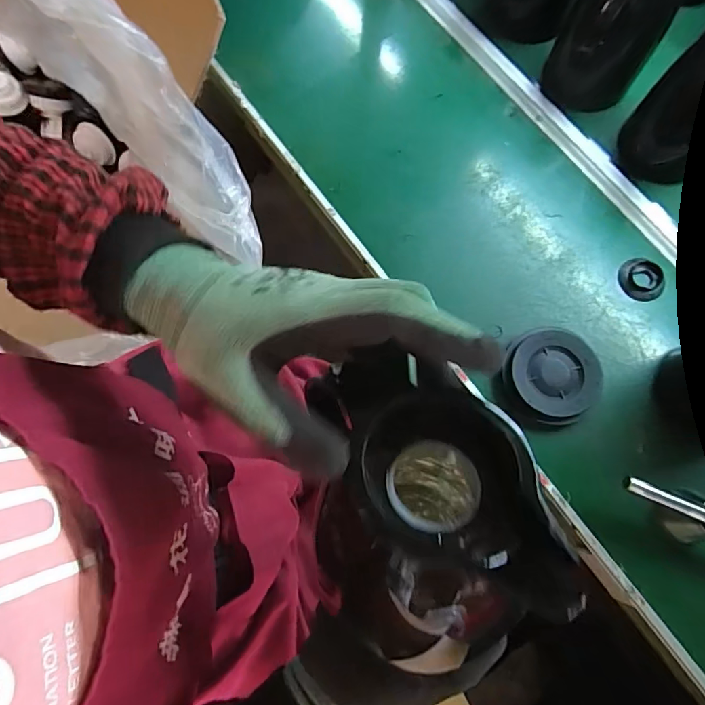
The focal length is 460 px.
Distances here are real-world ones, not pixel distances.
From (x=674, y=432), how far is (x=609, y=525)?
0.479ft

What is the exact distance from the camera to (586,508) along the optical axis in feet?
1.828

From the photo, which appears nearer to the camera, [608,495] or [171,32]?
[608,495]

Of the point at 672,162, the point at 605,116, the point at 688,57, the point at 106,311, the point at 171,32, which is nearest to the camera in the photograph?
the point at 106,311

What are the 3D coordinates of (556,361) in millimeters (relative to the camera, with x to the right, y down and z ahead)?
(256, 11, 583)

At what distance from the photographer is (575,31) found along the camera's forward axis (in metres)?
0.613

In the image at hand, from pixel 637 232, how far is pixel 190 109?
623 millimetres

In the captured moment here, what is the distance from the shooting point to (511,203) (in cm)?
66.9

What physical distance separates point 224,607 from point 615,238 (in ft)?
2.192

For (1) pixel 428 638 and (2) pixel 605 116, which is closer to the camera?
(1) pixel 428 638

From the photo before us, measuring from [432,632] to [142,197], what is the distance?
0.959 feet

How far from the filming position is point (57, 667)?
7.26 inches

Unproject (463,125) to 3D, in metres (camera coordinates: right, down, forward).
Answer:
(0.170, -0.349, 0.714)

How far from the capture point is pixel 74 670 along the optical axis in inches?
7.54

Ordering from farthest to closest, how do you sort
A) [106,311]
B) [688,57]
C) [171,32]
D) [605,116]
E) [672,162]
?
[171,32] → [605,116] → [672,162] → [688,57] → [106,311]

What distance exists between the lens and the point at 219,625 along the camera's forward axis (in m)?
0.439

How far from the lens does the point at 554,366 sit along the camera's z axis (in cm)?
58.2

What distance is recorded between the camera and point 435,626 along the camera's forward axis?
10.08 inches

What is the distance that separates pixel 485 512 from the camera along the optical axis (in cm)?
22.7

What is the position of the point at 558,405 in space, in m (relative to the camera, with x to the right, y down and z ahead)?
(0.252, 0.064, 0.569)

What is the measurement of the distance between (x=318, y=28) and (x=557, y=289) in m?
0.631

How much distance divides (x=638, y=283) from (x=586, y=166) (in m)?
0.206

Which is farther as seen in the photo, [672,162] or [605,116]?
[605,116]
